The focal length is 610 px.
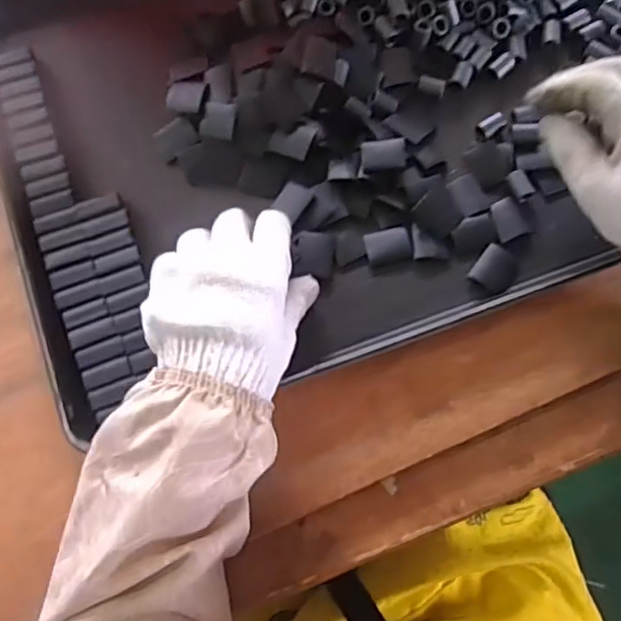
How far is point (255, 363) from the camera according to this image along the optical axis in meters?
0.332

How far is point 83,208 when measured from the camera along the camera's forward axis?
0.450 meters

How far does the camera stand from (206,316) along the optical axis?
329 millimetres

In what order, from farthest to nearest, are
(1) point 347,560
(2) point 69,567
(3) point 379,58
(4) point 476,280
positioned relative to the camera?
(3) point 379,58 > (4) point 476,280 > (1) point 347,560 > (2) point 69,567

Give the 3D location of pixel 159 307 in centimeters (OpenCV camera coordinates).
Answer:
(-8.3, 0.0, 34.2)

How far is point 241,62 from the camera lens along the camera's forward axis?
47.1 centimetres

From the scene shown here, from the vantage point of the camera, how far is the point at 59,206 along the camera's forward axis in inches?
17.86

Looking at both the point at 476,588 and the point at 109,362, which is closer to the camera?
the point at 109,362

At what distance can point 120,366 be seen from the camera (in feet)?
1.341

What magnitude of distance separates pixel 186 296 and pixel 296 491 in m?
0.144

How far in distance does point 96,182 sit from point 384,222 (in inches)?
8.49

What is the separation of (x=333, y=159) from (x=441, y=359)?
16.5 cm

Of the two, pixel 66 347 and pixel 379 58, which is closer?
pixel 66 347

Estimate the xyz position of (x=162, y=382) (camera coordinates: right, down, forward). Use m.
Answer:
(-0.078, 0.039, 0.323)

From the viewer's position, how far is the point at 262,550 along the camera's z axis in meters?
0.390

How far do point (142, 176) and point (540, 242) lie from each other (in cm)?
29.8

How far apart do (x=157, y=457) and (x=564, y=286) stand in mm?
290

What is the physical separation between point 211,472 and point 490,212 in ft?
0.913

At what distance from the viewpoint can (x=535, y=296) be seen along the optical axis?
422mm

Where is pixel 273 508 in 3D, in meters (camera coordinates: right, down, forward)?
(-0.023, 0.126, 0.380)

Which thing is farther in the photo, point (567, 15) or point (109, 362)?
point (567, 15)

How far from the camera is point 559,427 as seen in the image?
1.346 ft

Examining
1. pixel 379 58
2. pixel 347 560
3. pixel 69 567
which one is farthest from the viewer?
pixel 379 58
